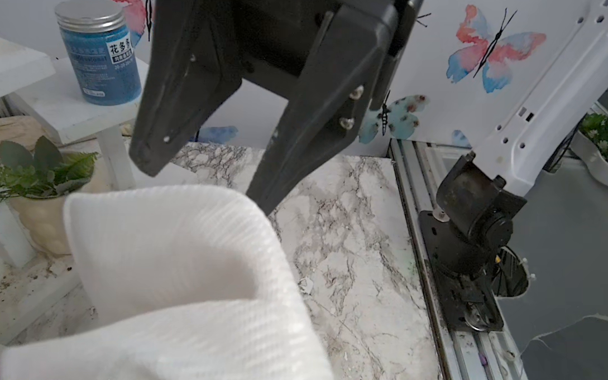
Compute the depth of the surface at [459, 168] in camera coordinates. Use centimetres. I'd say 43.9 centimetres.
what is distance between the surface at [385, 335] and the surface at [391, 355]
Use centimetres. Roughly 2.4 centimetres.
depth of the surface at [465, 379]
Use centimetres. Roughly 39.7 centimetres from the viewpoint.
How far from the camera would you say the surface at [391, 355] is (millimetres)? Maybe 411 millimetres.
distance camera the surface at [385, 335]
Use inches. About 16.9 inches from the camera.
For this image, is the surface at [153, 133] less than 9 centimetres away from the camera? Nope.
